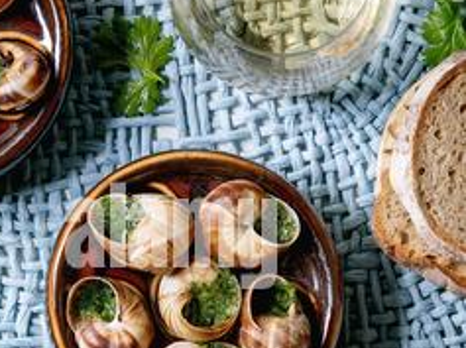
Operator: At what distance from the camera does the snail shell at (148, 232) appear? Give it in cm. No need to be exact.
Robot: Around 82 centimetres
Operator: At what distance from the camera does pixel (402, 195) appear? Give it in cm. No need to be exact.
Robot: Around 85 centimetres
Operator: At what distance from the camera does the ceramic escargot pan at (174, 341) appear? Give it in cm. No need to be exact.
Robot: Around 84 centimetres
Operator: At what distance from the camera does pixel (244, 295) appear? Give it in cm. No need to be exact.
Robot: Around 83 centimetres
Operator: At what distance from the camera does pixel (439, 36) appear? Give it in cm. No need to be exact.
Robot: Around 87 centimetres
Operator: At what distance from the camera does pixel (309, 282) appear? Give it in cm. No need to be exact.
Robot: Around 85 centimetres
